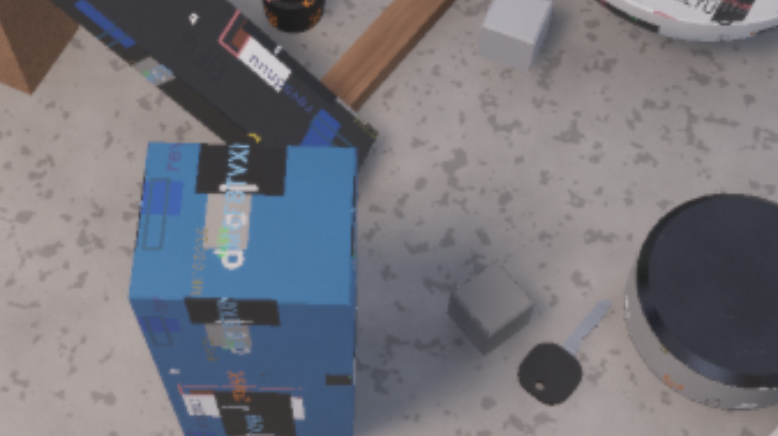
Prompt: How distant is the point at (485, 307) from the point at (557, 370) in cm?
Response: 4.1

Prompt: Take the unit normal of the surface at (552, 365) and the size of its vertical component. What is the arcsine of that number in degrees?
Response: 90

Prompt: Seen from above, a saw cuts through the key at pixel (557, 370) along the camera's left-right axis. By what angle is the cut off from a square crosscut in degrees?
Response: 38

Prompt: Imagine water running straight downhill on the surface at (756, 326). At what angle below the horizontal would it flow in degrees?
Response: 0

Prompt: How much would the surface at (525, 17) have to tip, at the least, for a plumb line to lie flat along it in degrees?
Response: 90

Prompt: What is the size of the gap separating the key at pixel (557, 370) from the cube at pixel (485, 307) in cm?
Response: 1.0

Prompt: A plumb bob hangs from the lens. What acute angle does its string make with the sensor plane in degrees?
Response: 63

